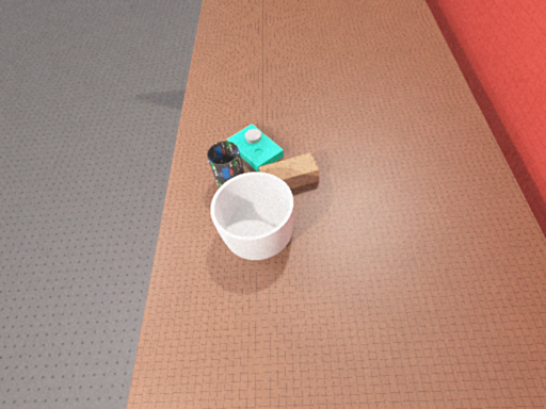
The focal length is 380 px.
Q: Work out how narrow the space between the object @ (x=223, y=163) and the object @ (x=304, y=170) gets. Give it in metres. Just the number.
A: 0.03
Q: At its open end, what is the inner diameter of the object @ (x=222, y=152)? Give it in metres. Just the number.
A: 0.06
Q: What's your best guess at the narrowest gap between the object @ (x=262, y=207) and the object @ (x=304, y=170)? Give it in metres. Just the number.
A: 0.01
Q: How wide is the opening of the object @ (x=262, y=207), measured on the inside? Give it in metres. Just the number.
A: 0.12
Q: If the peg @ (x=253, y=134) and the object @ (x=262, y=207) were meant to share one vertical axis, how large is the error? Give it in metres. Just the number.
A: 0.21
